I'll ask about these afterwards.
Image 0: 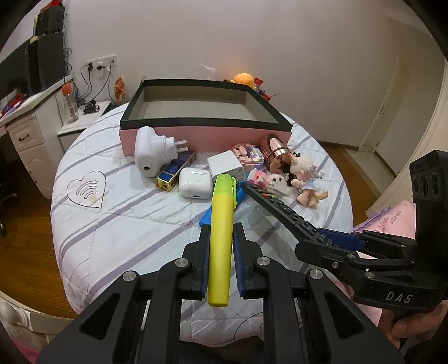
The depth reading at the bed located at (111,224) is 15.9 centimeters.
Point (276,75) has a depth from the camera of 117.4 centimeters.
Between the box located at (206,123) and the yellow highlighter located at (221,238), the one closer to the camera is the yellow highlighter.
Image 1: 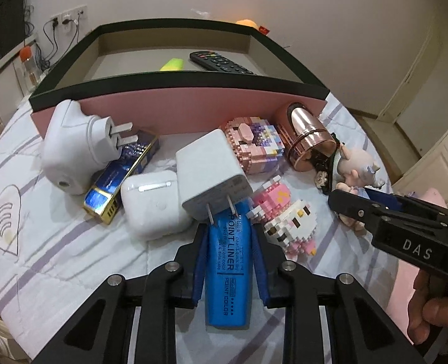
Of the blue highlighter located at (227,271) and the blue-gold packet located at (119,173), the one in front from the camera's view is the blue highlighter.
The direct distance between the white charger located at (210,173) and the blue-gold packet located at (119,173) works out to 6.3 centimeters.
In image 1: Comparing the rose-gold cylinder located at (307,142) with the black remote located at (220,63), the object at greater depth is the black remote.
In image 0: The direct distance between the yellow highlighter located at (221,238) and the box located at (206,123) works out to 18.0 centimeters.
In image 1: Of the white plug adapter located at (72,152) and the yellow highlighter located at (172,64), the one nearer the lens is the white plug adapter.
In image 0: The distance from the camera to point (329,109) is 156.0 centimeters.
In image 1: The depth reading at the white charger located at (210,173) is 11.1 centimeters.
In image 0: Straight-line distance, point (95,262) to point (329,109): 221.2 centimeters.
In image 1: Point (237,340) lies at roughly 8.5 centimeters from the camera.
